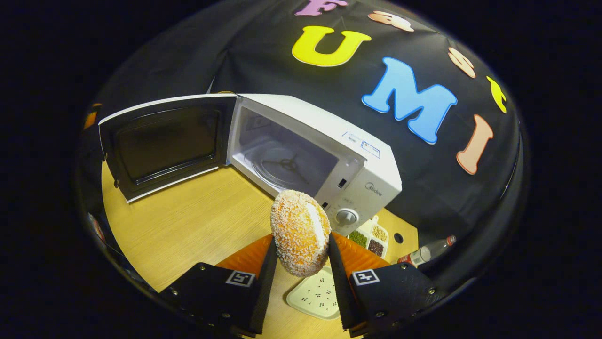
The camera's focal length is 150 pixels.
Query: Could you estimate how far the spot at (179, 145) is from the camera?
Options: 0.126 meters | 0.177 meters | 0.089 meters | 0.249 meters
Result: 0.249 meters
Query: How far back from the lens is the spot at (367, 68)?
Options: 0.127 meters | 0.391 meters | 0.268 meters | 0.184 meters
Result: 0.391 meters
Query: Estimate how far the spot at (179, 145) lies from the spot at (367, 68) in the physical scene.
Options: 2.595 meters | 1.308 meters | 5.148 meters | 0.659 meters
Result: 0.659 meters
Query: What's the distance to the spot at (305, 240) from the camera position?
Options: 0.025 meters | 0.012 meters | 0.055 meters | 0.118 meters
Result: 0.118 meters
